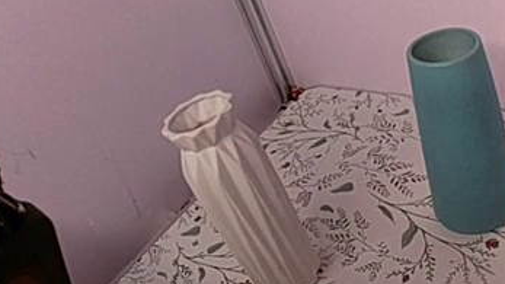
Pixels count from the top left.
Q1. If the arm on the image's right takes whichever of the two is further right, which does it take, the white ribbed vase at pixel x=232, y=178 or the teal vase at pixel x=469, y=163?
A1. The teal vase.

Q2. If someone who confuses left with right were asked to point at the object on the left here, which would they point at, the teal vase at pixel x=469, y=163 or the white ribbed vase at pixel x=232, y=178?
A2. The teal vase.

